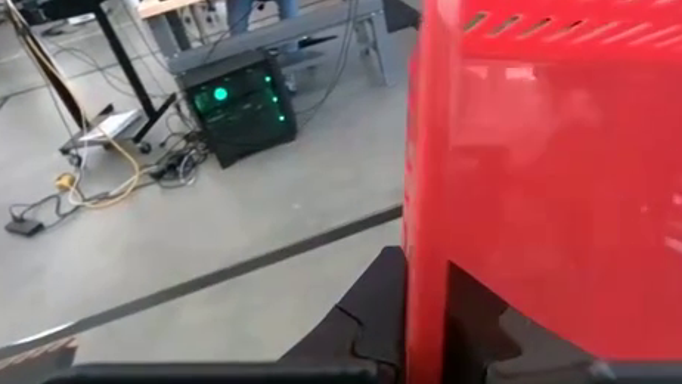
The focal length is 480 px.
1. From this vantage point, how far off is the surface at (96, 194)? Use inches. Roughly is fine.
110 in.
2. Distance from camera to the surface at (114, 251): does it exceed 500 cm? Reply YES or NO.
NO
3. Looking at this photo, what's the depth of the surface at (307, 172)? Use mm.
2418 mm or so.
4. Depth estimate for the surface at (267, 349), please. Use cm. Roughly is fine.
Depth: 162 cm.
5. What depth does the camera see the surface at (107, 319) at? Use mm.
That's 1945 mm.
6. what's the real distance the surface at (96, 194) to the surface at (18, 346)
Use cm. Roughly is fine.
104 cm or so.
